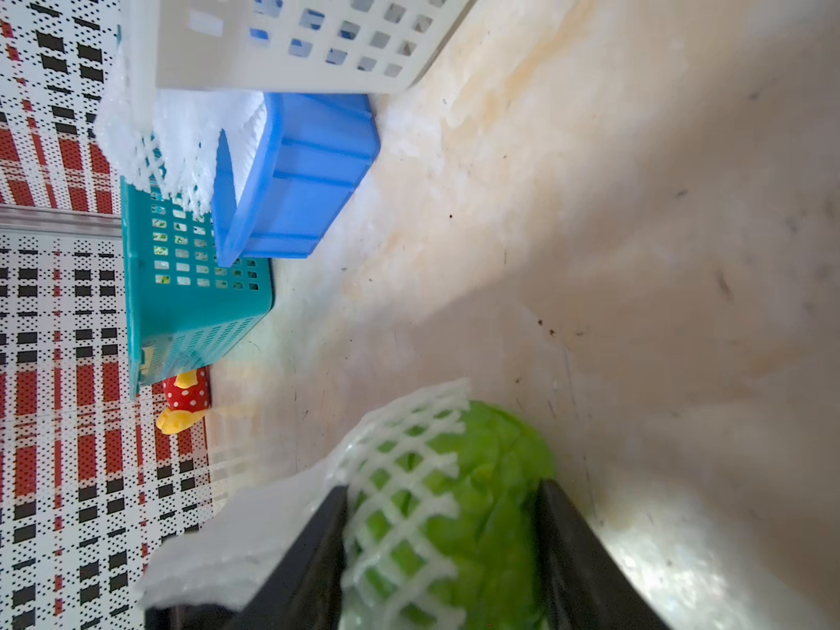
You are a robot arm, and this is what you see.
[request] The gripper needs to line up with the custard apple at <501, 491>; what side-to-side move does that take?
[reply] For the custard apple at <501, 491>: 0.015 m to the right.
